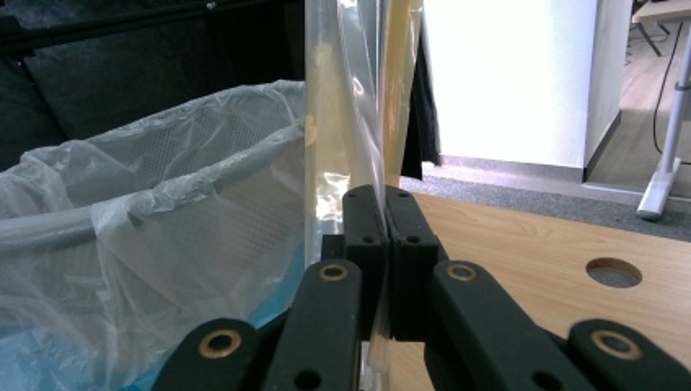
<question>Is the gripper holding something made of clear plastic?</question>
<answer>Yes, the gripper is holding a piece of clear plastic.</answer>
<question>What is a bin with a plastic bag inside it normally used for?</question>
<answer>Collecting rubbish.</answer>
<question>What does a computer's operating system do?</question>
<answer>It manages the computer's hardware and lets other programs run on it.</answer>
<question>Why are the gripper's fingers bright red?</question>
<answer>They aren't red; they're black.</answer>
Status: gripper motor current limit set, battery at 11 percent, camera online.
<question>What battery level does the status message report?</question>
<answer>11 percent.</answer>
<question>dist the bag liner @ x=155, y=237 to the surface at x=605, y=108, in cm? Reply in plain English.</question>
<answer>About 211.4 centimetres, straight-line.</answer>
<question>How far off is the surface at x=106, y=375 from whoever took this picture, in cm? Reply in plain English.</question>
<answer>14.9 centimetres from the camera.</answer>
